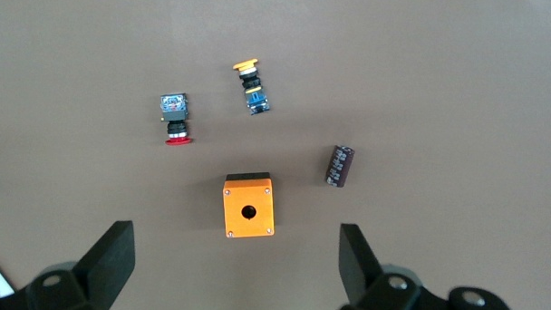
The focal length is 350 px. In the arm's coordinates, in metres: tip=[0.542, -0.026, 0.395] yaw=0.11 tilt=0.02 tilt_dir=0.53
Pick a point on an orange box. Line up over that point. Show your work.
Orange box: pixel (247, 191)
Going straight down, the gripper lands at: (250, 115)
Offset right in the image ≈ -0.005 m
Offset up in the image ≈ -0.105 m
Image right, in the arm's axes = (cos(yaw), sin(yaw)) = (cos(0.11), sin(0.11)) = (0.994, 0.110)
Image up, in the arm's axes = (-sin(yaw), cos(yaw)) = (-0.110, 0.994)
Move = offset right × image right + offset up × image up = -0.005 × (0.994, 0.110) + (-0.105) × (-0.110, 0.994) = (0.007, -0.105) m
Target = tip + move = (0.542, -0.026) + (0.007, -0.105) = (0.549, -0.131) m
Distance to move = √(0.007² + (-0.105)²) = 0.105 m
Lined up to begin with (within 0.02 m)? 0.105 ≥ 0.02, so no
